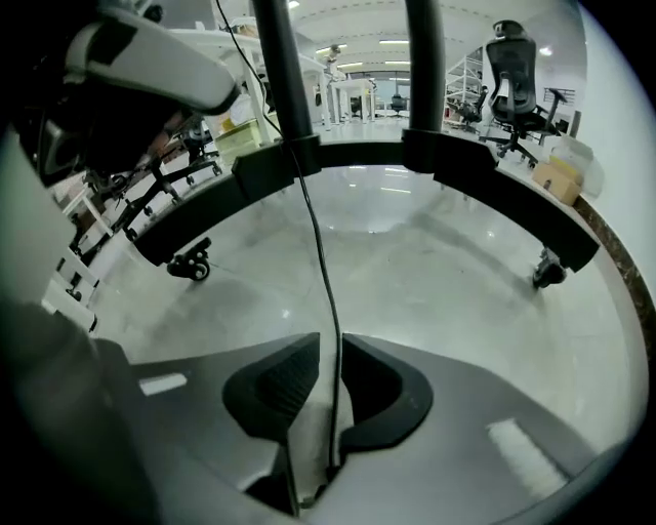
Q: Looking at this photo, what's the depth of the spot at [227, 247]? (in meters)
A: 0.259 m
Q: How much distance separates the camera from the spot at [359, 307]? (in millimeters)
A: 160 mm
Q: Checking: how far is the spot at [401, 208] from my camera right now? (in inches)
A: 10.7 in
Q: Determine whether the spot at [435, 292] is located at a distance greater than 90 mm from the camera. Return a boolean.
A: True
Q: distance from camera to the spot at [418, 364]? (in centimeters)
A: 6.0 cm
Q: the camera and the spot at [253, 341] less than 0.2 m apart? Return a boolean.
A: True
